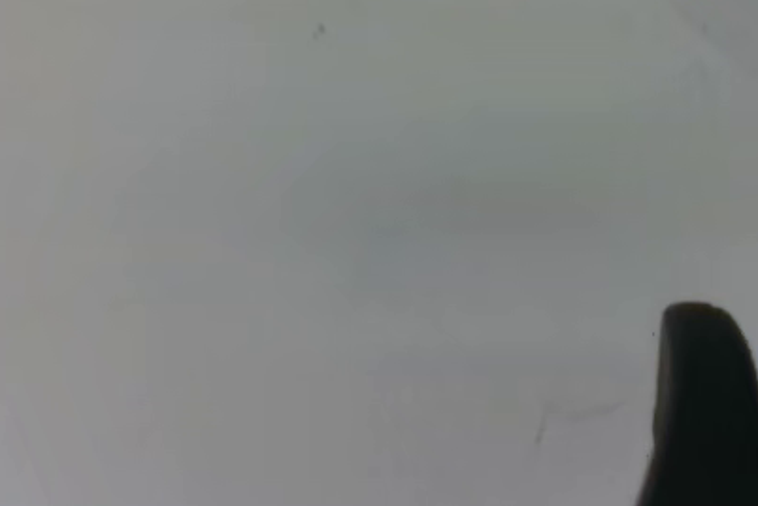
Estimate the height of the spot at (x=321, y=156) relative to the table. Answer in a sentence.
It's 0.000m up.
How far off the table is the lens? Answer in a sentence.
It's 0.420m up.
